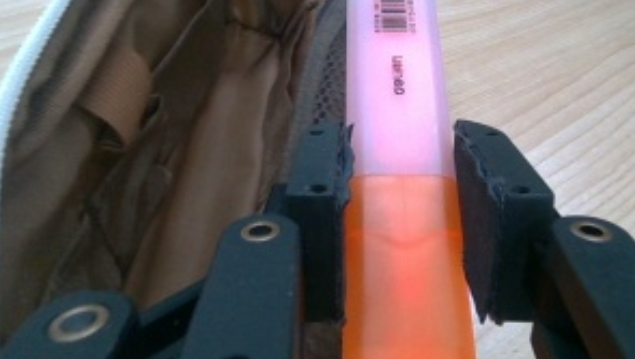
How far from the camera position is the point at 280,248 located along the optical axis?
0.242ft

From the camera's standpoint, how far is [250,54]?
0.264 m

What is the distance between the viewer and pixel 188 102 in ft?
0.704

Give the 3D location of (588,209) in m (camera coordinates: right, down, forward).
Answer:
(0.131, 0.015, 0.213)

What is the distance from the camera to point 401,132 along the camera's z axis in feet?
0.334

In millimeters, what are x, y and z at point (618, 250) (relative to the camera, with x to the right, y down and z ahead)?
(46, 11, 66)

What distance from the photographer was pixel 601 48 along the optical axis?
0.291m

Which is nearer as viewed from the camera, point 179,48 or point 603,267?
point 603,267

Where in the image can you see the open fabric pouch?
(132, 125)

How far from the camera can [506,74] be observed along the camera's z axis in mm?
274

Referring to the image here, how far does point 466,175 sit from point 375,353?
39 mm

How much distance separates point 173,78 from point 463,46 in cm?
18.7

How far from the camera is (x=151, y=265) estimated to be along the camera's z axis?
0.191m

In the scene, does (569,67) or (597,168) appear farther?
(569,67)

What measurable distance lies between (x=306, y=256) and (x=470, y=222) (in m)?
0.034

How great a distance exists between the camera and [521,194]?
0.250ft

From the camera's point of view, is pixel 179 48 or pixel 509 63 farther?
pixel 509 63
